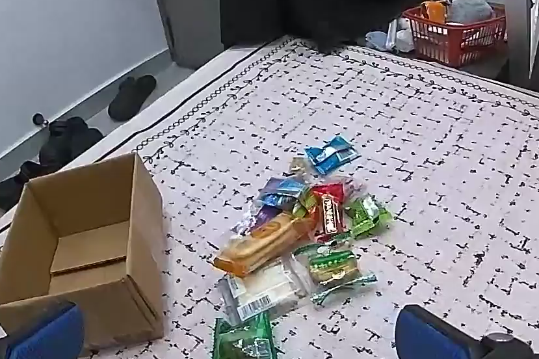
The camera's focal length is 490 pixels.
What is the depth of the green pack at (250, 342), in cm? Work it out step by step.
Real size ~ 5.2 cm
Endpoints: (212, 347), (273, 340)
Size in the image = sqrt((273 - 212)**2 + (347 - 340)**2) = 61 px
Depth = focal length * real size / size in the image = 490 * 5.2 / 61 = 41.8 cm
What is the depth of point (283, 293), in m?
0.434
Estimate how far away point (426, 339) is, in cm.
10.7
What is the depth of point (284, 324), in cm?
42.5
